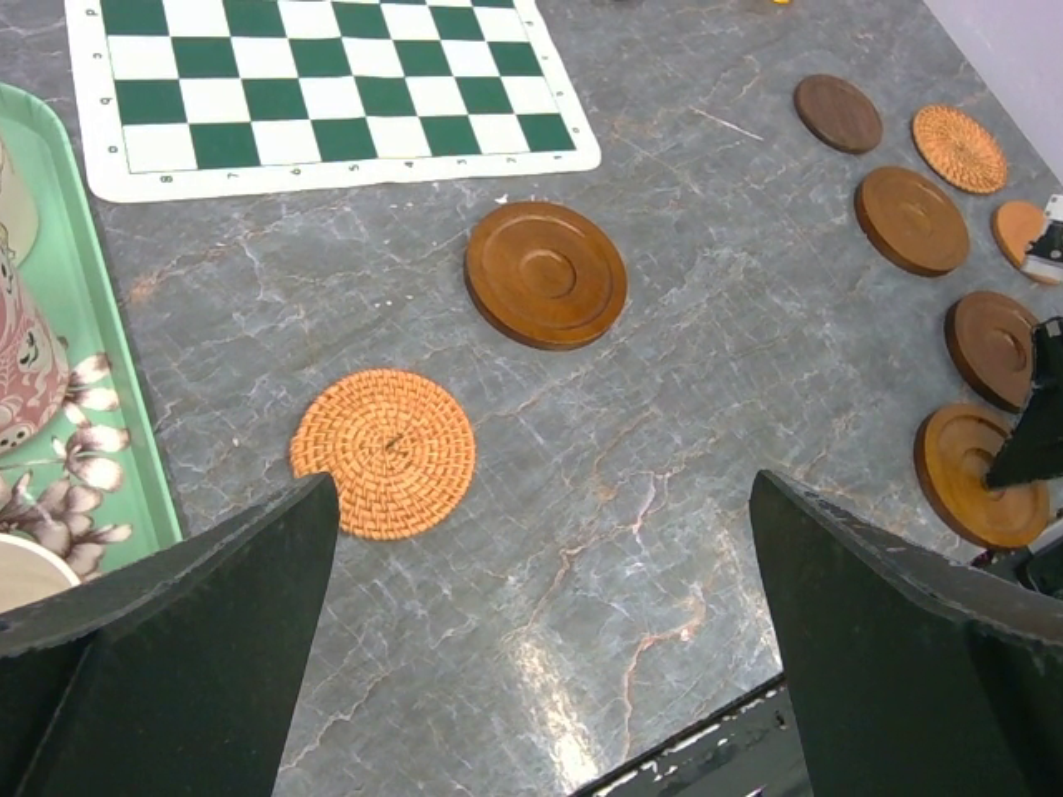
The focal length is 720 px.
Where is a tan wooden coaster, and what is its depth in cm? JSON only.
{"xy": [954, 141], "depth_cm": 69.1}
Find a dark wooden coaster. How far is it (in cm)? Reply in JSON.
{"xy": [906, 211], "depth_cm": 61.7}
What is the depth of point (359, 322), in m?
0.43
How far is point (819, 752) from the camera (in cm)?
11.2
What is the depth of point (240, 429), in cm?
38.0
